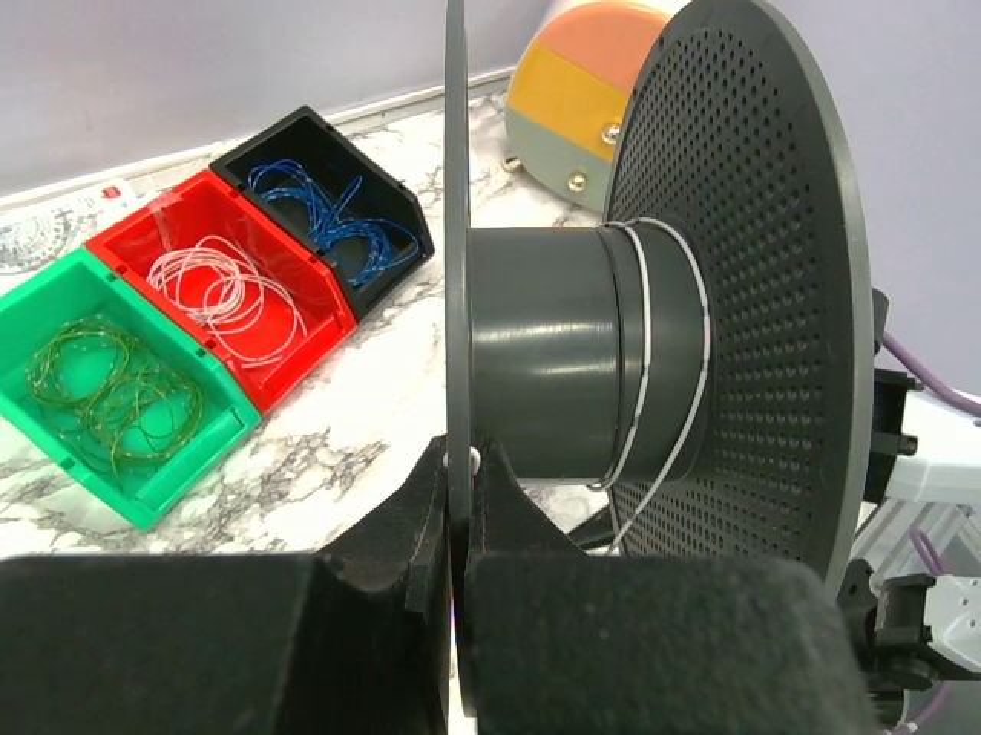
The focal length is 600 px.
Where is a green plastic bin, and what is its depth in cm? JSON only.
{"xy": [77, 287], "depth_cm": 46.5}
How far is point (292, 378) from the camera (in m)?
0.52
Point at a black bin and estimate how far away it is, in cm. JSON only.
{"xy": [304, 138], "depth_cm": 58.1}
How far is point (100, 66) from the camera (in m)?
0.48
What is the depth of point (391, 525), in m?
0.09
